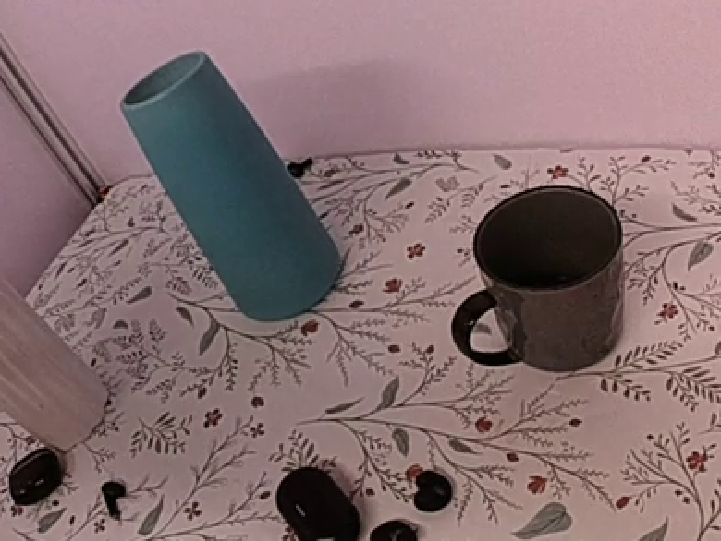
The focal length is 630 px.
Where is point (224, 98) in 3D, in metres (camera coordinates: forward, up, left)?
(0.415, 0.118, 0.092)

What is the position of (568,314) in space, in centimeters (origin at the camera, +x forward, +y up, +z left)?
(34.3, -2.4, -11.8)

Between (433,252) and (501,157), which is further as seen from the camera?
(501,157)

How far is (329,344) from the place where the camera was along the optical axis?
0.48 meters

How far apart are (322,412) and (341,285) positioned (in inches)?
4.90

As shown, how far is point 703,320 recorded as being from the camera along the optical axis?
38.0cm

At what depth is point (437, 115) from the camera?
23.34 inches

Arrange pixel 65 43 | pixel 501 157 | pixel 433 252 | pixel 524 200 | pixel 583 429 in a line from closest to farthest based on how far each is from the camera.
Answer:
1. pixel 583 429
2. pixel 524 200
3. pixel 433 252
4. pixel 501 157
5. pixel 65 43

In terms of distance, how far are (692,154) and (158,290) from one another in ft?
1.72

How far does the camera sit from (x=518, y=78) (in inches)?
20.84

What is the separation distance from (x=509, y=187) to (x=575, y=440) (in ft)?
0.83

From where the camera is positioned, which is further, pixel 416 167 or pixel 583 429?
pixel 416 167

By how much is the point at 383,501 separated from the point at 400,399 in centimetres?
7.6

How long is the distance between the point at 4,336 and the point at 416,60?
1.383ft

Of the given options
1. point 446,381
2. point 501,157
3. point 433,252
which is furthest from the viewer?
point 501,157

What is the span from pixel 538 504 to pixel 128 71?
0.64 m

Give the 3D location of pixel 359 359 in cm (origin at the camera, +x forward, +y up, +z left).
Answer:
(46.1, -6.5, 0.1)

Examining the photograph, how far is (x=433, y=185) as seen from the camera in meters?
0.58

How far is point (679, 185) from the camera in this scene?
0.47 metres

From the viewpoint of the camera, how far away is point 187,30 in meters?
0.62

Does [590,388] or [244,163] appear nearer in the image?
[590,388]

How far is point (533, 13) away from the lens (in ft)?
1.56

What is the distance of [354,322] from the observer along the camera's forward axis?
1.610 ft
